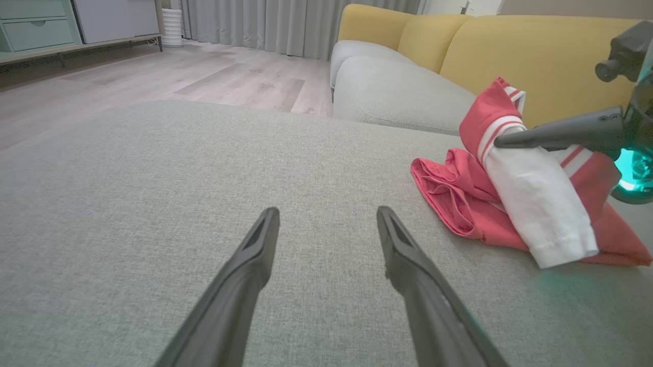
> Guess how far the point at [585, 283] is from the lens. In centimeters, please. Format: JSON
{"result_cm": 20.1}
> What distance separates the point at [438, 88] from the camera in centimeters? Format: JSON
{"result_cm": 86.7}
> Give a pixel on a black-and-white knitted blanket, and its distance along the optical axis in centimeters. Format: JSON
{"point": null, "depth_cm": null}
